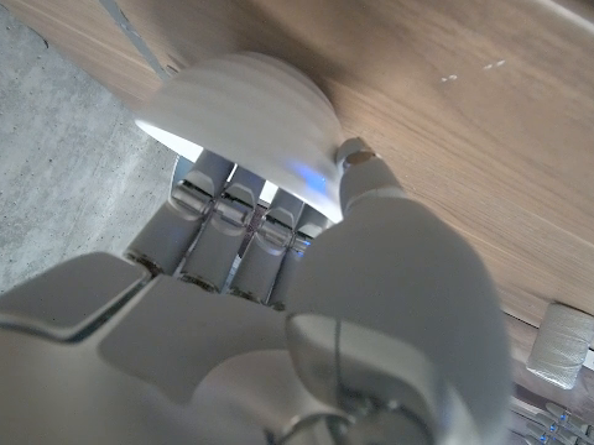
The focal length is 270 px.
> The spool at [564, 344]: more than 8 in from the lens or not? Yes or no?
Yes
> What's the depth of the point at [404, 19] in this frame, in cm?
About 9.9 cm
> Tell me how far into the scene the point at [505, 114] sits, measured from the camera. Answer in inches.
About 4.8 in
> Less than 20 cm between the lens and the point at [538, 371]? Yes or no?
No
